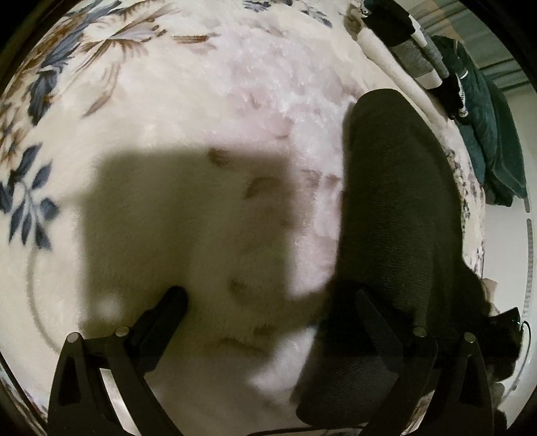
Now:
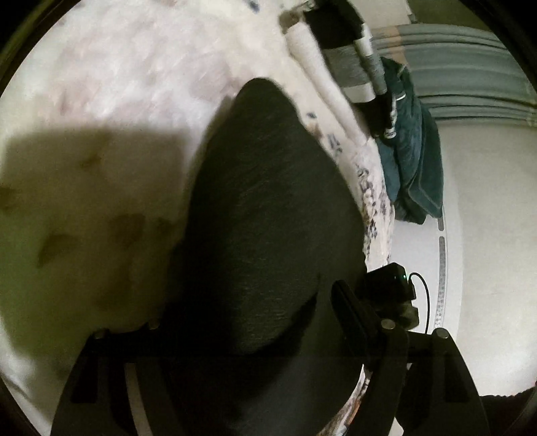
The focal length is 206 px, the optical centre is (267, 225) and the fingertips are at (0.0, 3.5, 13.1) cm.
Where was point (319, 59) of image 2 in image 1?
[389, 57]
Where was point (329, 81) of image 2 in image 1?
[403, 74]
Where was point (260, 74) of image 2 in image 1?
[359, 79]
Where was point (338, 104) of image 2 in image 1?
[415, 93]
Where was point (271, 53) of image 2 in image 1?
[357, 60]
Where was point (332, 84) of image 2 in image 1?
[406, 76]
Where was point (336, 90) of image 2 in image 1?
[411, 81]
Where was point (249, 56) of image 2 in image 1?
[346, 66]
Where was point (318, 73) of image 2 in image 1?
[393, 69]
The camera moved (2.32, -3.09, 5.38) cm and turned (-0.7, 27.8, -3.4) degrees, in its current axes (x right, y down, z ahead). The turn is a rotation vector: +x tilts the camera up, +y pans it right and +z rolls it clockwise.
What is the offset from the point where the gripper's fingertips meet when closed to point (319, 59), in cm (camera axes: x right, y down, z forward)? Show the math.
Same point in image 1: (389, 57)
Lens distortion: too large to triangulate
Depth: about 19.6 cm
Right of the camera: about 6.6 cm
Down from the camera: about -21.4 cm
Offset = (right, down, depth) - fingertips = (6.6, -21.4, 19.6) - (0.0, 3.5, 13.1) = (6.6, -24.9, 6.5) cm
Between the fingers? no
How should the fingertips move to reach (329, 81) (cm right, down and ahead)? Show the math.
Same point in image 1: (403, 74)
Lens distortion: too large to triangulate
Depth: about 22.4 cm
Right of the camera: about 8.5 cm
Down from the camera: about -19.8 cm
Offset = (right, down, depth) - fingertips = (8.5, -19.8, 22.4) - (0.0, 3.5, 13.1) = (8.5, -23.3, 9.3) cm
Between the fingers? no
